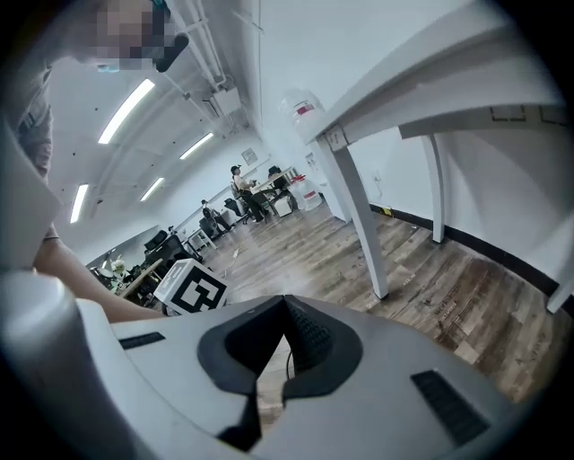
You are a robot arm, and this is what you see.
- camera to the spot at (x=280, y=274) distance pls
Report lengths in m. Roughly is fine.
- 1.2 m
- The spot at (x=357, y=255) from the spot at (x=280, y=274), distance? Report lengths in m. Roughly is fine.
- 0.7 m
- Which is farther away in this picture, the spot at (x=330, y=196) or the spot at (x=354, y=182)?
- the spot at (x=330, y=196)
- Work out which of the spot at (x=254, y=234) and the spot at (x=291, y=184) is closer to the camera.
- the spot at (x=291, y=184)
